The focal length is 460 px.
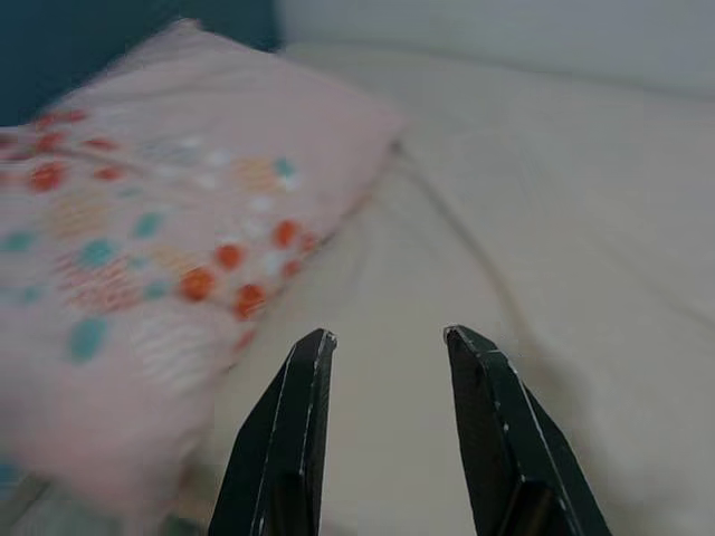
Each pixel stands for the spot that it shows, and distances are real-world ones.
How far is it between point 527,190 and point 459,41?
42.7 centimetres

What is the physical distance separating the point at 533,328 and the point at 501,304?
4.3 cm

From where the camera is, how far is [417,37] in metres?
0.91

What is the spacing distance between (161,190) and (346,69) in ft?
1.73

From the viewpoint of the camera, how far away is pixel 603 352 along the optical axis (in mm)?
461

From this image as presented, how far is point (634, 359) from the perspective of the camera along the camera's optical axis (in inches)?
17.92

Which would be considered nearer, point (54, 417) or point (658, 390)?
point (54, 417)

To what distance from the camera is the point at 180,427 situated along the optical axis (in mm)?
374

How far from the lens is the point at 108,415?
0.34m

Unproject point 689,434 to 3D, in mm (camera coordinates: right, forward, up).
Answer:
(290, 406, -147)

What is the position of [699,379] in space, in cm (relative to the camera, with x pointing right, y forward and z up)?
(32.6, 44.2, -10.6)

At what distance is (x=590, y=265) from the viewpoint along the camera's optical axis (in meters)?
0.54

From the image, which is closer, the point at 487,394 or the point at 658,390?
the point at 487,394

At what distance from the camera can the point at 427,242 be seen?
1.867 feet

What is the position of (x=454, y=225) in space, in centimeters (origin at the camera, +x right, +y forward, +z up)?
(11.7, 58.7, 5.7)

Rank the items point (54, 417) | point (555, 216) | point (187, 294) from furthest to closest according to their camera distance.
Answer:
point (555, 216)
point (187, 294)
point (54, 417)

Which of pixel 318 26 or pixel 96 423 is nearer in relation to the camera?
pixel 96 423

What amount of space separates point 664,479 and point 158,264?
0.47m

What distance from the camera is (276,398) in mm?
83

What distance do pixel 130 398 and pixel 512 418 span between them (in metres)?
0.34

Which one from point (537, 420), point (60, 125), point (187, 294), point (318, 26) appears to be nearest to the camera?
point (537, 420)

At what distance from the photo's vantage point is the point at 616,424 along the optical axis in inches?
16.20

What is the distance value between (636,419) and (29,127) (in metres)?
0.66
